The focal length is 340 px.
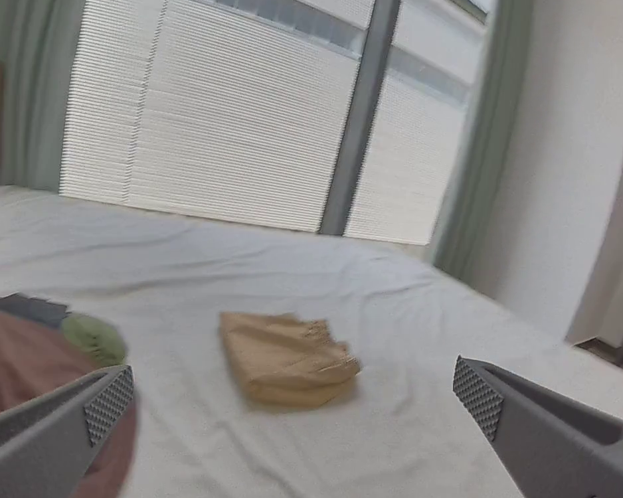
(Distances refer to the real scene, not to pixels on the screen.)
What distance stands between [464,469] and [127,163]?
1.510 metres

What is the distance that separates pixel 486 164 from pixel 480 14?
1.031 meters

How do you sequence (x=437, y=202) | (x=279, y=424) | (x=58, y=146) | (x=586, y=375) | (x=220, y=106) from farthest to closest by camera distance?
1. (x=437, y=202)
2. (x=220, y=106)
3. (x=58, y=146)
4. (x=586, y=375)
5. (x=279, y=424)

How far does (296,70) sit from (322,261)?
0.947m

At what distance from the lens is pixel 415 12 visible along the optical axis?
5.369ft

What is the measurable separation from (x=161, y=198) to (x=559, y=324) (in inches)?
90.42

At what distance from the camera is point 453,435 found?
1.894 feet

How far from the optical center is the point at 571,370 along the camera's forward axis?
0.901 m

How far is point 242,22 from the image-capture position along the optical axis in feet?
4.382

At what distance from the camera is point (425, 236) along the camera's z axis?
2.194 metres

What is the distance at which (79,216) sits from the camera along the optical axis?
1.023 m

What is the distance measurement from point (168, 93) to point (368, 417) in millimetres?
1397

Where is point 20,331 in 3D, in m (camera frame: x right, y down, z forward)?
(-0.421, 0.138, 0.405)

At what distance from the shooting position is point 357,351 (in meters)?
0.788

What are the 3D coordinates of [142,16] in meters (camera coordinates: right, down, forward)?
(-0.707, -0.961, 1.132)

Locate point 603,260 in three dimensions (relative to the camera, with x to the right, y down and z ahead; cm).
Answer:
(174.4, 12.7, 172.6)

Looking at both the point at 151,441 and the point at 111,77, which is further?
the point at 111,77

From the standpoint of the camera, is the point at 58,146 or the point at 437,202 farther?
the point at 437,202

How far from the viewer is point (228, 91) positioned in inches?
56.15

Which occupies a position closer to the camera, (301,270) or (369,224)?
(301,270)

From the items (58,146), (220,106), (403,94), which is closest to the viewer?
(58,146)

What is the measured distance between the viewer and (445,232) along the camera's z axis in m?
2.097

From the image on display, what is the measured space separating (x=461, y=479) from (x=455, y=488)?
0.079 feet
